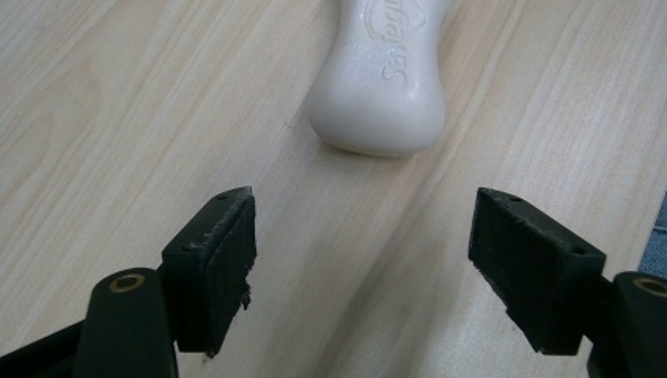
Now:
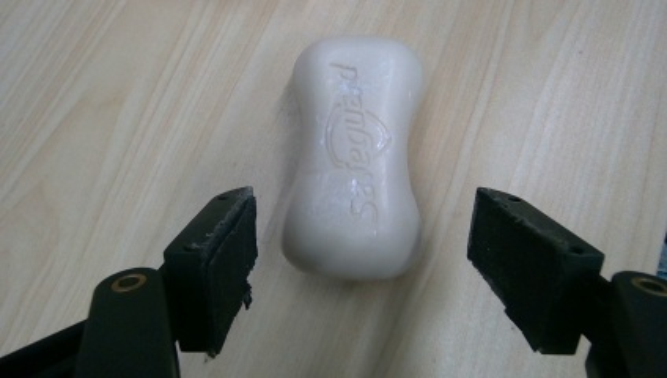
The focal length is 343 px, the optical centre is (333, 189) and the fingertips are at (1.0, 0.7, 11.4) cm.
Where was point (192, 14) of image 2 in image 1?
out of view
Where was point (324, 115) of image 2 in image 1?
out of view
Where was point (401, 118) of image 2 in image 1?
[437, 6]
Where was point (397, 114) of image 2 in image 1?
[433, 2]
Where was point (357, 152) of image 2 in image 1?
[393, 27]
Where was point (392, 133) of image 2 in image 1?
[427, 17]
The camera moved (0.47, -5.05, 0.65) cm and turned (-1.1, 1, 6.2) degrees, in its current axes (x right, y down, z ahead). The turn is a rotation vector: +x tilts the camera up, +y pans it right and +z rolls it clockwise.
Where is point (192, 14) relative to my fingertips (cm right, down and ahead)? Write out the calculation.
Same point in image 1: out of view, so can't triangulate
Depth ≈ 16.7 cm
Right of the camera = (x − centre x) × depth / focal length = (192 − 333) × 16.7 / 343 = -6.9 cm
Down from the camera = (y − centre y) × depth / focal length = (14 − 189) × 16.7 / 343 = -8.5 cm
Offset = (right, down, depth) − fingertips = (-6.9, -8.5, 16.7) − (1.0, 0.7, 11.4) = (-7.9, -9.2, 5.3) cm
Between the fingers? no
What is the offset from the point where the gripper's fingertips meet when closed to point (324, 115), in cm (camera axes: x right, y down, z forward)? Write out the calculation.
Same point in image 1: out of view, so can't triangulate
Depth ≈ 12.0 cm
Right of the camera = (x − centre x) × depth / focal length = (324 − 333) × 12.0 / 343 = -0.3 cm
Down from the camera = (y − centre y) × depth / focal length = (115 − 189) × 12.0 / 343 = -2.6 cm
Offset = (right, down, depth) − fingertips = (-0.3, -2.6, 12.0) − (1.0, 0.7, 11.4) = (-1.3, -3.3, 0.6) cm
Between the fingers? no
